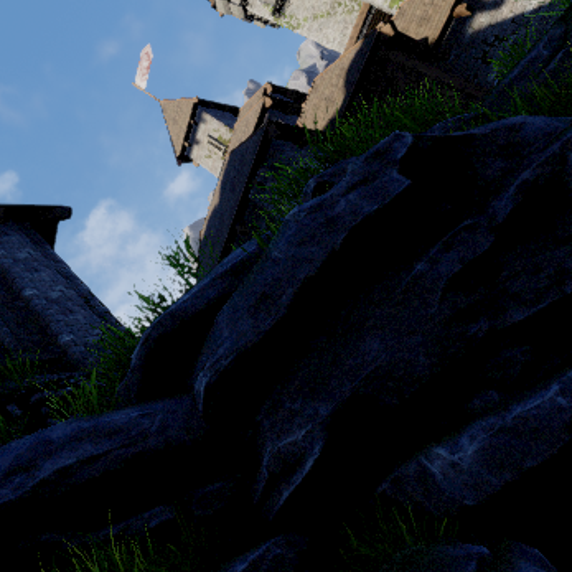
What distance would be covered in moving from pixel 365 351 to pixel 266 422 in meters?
1.04

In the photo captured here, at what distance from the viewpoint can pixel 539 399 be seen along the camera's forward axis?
376 centimetres

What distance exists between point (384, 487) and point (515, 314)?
1803 millimetres

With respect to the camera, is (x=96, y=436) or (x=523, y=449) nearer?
(x=523, y=449)

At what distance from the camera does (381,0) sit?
42248 millimetres

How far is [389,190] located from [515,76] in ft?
14.2

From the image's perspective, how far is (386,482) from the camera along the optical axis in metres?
4.52

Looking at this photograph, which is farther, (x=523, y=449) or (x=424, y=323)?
(x=424, y=323)

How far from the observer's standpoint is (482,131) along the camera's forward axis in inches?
213

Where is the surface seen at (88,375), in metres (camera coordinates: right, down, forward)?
(-3.30, 1.51, 8.38)

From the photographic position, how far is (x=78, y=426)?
4480mm

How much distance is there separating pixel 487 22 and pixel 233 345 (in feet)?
55.2

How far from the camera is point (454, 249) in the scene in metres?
4.59

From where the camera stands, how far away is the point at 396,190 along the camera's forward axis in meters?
4.58

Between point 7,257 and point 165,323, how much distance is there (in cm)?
693

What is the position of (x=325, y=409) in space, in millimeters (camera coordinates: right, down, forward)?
(307, 1013, 4159)

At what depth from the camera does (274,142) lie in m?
15.8

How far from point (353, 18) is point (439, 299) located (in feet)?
155

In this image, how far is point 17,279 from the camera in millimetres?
9991

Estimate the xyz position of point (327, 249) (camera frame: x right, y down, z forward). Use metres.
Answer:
(0.32, -0.25, 4.44)
